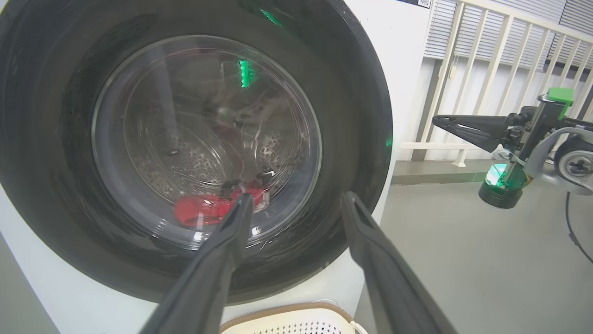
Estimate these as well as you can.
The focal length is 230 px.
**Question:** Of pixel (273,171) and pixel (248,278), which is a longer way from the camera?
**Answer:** Pixel (273,171).

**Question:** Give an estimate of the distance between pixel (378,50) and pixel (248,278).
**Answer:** 38.8 centimetres.

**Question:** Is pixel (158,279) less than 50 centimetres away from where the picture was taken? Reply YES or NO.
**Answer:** YES.

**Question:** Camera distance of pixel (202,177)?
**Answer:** 39.6 centimetres.

